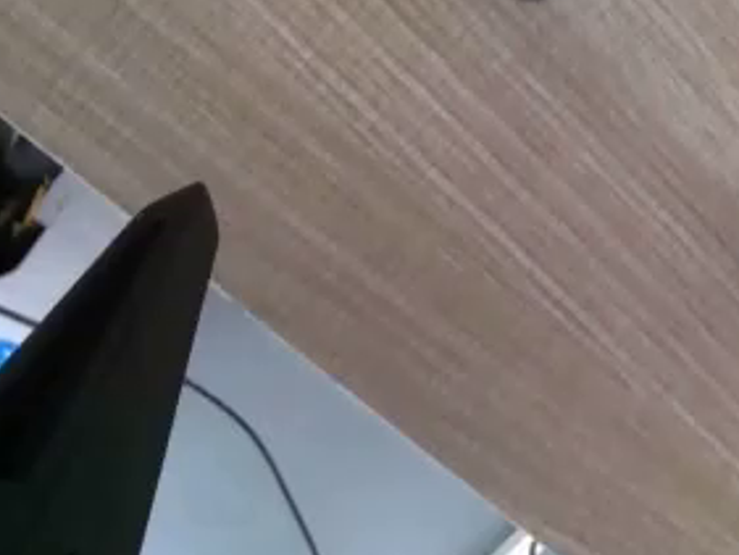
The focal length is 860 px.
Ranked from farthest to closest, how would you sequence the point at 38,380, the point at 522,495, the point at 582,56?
the point at 522,495 > the point at 582,56 > the point at 38,380

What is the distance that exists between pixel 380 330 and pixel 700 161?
0.316ft

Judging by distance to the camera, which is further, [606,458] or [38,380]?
[606,458]

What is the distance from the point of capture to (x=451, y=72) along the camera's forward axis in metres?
0.210

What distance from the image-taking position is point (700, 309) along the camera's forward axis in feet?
0.759

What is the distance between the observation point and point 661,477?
0.253 m

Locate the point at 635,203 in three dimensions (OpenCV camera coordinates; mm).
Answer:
(70, -19, 221)

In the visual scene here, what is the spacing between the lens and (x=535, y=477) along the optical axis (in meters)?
0.253

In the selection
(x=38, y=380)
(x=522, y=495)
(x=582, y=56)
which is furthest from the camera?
(x=522, y=495)

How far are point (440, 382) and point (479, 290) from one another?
0.029 metres

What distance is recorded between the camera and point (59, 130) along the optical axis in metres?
0.219

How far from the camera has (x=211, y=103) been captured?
0.215 metres

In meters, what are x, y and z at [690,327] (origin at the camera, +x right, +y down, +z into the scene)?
(0.090, 0.014, 0.233)

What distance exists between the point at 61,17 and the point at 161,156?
1.51 inches

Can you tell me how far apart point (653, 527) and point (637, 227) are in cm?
10.0

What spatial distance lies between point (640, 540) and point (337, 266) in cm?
13.0

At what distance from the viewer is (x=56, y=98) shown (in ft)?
0.709

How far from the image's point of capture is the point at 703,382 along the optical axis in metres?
0.240

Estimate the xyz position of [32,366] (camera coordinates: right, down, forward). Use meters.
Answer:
(-0.034, 0.009, 0.094)

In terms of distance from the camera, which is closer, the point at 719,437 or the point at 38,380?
the point at 38,380

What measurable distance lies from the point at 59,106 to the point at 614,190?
0.139m

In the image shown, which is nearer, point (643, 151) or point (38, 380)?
point (38, 380)

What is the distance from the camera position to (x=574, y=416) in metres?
0.245
